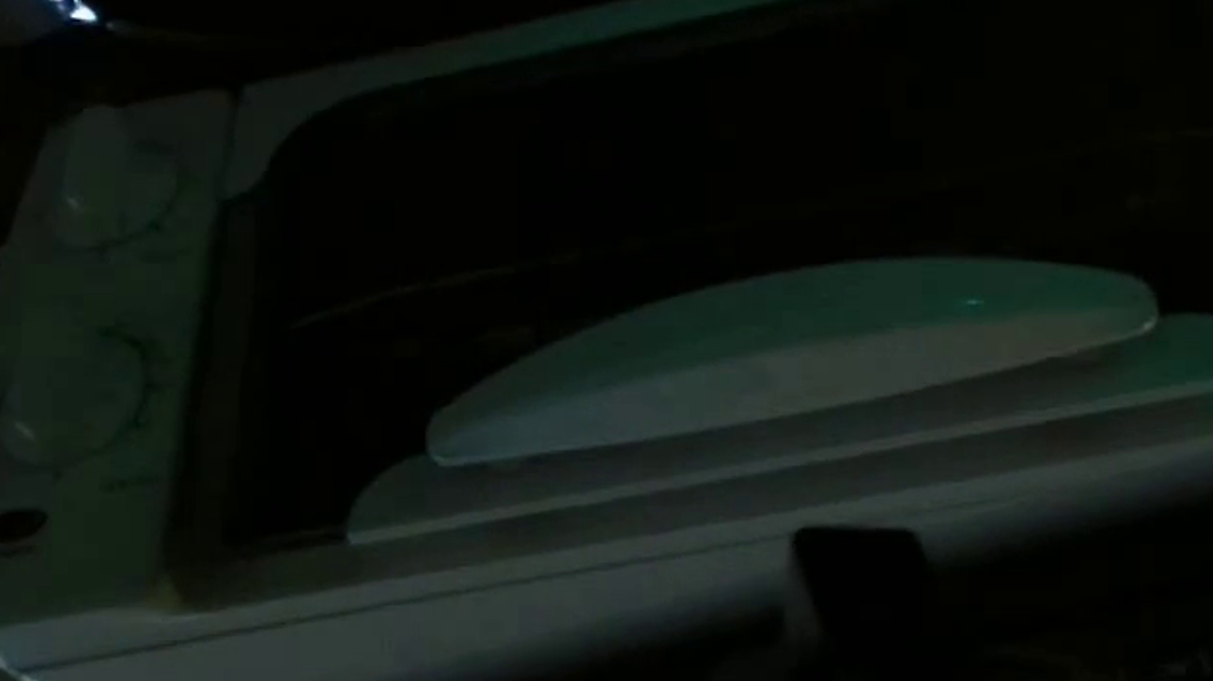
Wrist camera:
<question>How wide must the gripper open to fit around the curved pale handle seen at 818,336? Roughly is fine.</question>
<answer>approx. 0.03 m</answer>
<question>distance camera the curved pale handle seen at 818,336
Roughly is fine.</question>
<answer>approx. 0.27 m</answer>
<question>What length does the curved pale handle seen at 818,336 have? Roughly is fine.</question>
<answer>approx. 0.14 m</answer>
